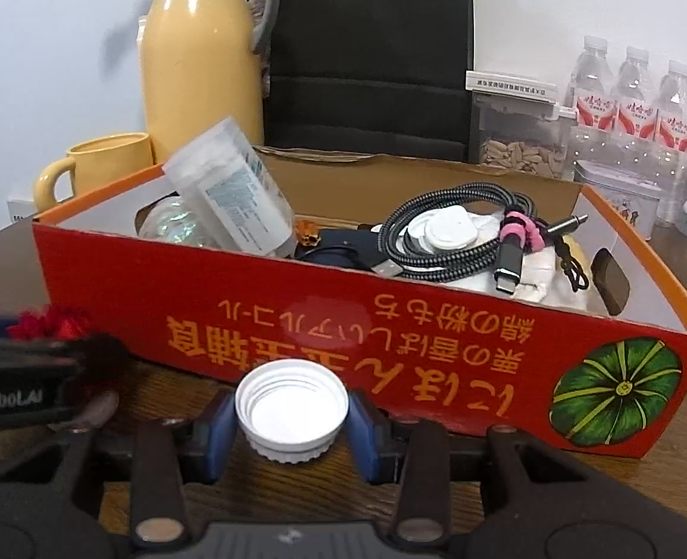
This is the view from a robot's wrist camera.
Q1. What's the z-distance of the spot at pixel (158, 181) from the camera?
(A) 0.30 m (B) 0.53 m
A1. A

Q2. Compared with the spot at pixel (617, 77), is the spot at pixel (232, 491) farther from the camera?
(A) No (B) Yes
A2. A

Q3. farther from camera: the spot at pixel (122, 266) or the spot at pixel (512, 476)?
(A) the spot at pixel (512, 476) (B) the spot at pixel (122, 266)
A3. B

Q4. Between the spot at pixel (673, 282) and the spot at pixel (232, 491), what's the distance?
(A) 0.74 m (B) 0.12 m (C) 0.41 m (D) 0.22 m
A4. D

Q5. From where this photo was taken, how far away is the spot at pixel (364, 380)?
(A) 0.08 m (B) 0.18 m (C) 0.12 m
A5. B

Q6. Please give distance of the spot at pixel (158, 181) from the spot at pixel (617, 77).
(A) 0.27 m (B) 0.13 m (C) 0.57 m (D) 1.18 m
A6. C

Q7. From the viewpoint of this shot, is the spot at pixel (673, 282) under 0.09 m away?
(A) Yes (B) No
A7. B

